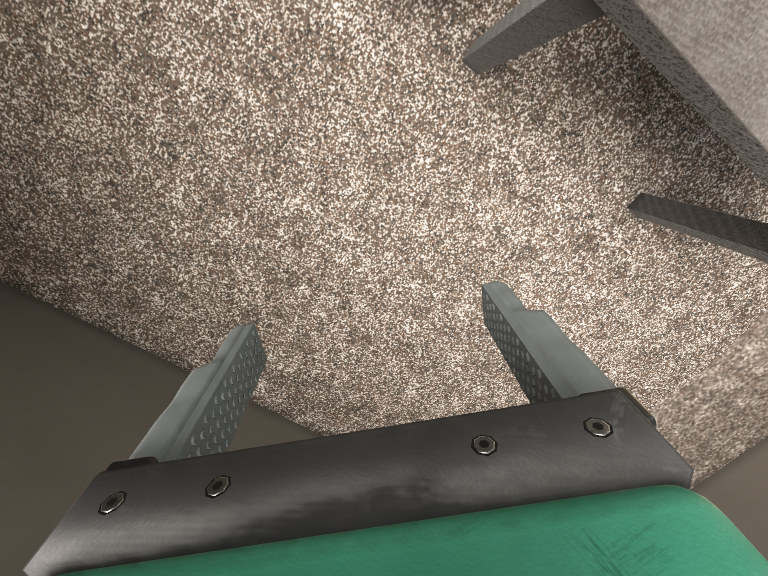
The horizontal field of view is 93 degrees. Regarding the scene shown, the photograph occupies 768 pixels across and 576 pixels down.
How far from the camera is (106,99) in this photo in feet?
3.328

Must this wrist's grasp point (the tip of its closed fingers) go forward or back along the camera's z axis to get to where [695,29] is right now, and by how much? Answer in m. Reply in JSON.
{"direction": "forward", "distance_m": 0.231}

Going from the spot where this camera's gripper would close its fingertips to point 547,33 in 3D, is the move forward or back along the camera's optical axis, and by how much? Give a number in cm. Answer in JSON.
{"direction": "forward", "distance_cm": 42.7}

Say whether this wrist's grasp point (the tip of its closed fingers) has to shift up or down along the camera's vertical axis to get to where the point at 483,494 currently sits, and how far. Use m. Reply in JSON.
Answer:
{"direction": "down", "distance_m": 0.018}

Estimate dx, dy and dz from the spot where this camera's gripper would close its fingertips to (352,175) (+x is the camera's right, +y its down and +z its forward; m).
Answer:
(-0.090, -0.358, 0.953)

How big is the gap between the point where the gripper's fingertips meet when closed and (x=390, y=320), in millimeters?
1166

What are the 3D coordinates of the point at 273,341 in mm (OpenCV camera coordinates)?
(-405, 196, 1344)

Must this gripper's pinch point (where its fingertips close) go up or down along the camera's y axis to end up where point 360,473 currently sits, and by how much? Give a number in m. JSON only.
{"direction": "down", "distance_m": 0.018}

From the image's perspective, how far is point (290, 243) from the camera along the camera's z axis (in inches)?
47.13

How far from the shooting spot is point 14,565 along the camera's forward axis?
0.747m

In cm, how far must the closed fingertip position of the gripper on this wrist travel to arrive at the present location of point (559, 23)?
61.9

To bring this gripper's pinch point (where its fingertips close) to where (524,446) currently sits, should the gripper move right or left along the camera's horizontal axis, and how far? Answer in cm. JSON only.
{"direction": "right", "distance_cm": 3.1}

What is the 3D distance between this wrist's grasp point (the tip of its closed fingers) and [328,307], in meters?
1.149

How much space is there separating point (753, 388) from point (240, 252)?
2.082 metres

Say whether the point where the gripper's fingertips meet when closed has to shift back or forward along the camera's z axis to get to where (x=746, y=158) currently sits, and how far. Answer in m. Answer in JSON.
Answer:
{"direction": "forward", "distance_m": 0.326}

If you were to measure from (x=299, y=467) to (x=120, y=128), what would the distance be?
1314 millimetres

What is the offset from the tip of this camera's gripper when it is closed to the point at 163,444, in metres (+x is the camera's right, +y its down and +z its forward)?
(-0.054, 0.027, -0.064)

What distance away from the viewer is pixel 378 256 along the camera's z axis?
4.019ft

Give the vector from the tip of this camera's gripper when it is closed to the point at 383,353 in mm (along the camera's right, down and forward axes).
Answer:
(4, 231, 1217)

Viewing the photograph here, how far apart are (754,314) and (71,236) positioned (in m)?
2.392
